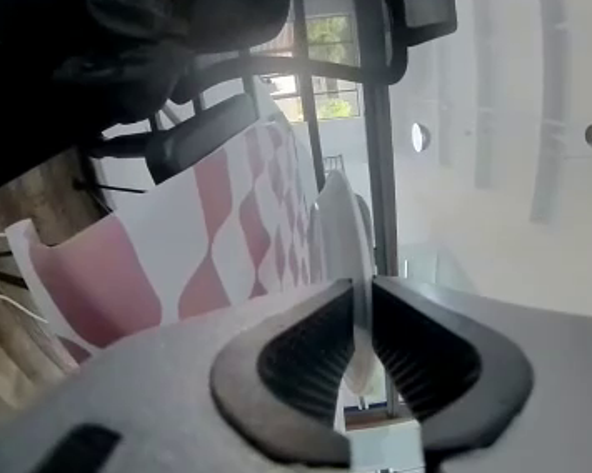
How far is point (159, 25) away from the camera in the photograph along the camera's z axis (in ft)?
0.890

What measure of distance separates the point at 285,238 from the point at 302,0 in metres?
0.511

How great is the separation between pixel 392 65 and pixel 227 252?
55.7 centimetres

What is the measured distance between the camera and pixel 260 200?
0.379 m

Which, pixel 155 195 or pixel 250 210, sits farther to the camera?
pixel 250 210

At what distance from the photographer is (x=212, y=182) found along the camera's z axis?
0.242 meters

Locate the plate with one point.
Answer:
(341, 225)

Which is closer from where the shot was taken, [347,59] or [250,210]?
[250,210]

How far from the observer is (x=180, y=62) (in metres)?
0.366

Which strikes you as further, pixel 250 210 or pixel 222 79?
pixel 222 79

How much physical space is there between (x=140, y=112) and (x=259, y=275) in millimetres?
316

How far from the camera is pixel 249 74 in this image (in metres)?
0.464

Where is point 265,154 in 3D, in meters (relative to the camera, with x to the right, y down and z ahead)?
(-0.054, -0.136, 0.413)

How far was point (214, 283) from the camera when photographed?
23.5 cm

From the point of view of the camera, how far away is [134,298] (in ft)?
0.478

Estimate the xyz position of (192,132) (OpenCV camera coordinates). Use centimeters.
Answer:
(-9.2, -8.4, 20.3)

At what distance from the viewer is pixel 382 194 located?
2.645 feet

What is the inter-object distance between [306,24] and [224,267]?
1.678 feet
